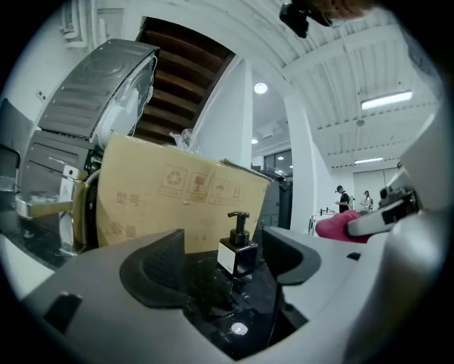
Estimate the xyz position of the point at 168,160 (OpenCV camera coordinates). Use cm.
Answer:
(-12.7, -4.1, 22.0)

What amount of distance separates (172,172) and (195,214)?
0.12 metres

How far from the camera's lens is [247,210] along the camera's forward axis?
14.16 inches

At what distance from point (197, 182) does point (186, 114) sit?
5.658 feet

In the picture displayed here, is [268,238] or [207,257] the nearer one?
[268,238]

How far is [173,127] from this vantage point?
164.3cm

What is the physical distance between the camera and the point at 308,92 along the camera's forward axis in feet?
4.27

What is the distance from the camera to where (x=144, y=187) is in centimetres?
19.9

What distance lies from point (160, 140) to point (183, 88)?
3.264ft

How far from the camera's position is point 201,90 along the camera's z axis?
1283mm

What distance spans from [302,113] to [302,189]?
1.00 metres

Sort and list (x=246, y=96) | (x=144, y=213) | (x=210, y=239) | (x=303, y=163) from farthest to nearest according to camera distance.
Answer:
(x=303, y=163)
(x=246, y=96)
(x=210, y=239)
(x=144, y=213)

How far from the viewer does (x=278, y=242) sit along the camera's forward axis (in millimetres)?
62

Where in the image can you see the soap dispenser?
(238, 249)

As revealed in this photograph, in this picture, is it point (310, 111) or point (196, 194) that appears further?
point (310, 111)

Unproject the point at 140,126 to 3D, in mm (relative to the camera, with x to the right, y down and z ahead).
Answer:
(-1361, -848, 1363)

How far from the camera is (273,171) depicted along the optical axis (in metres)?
0.94

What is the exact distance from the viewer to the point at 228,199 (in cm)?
30.7
